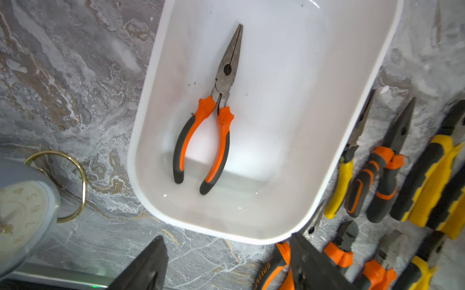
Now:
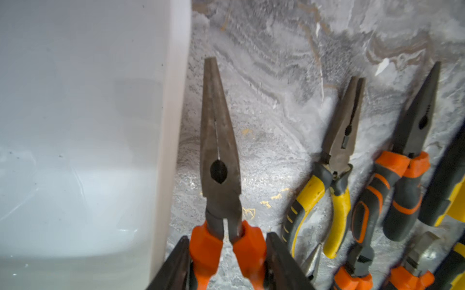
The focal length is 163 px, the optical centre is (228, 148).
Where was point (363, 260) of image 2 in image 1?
[349, 235]
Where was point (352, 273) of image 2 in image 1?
[339, 245]
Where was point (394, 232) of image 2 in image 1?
[374, 215]
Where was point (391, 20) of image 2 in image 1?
[393, 65]
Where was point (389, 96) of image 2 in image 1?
[385, 110]
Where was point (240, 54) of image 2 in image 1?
[314, 47]
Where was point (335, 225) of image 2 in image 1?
[337, 190]
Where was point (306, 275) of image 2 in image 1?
[309, 227]
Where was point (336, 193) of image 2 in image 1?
[345, 161]
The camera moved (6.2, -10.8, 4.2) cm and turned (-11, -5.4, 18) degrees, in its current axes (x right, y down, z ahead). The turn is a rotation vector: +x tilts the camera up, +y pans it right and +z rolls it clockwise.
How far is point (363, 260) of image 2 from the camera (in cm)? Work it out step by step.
Match in image 1: (349, 235)
Lens distortion: small, but non-square pixels can throw off triangulation
Estimated depth ≈ 18.5 cm
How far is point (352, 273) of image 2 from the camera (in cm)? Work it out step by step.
Match in image 1: (339, 245)
Lens distortion: small, but non-square pixels can throw off triangulation
Estimated depth ≈ 18.6 cm
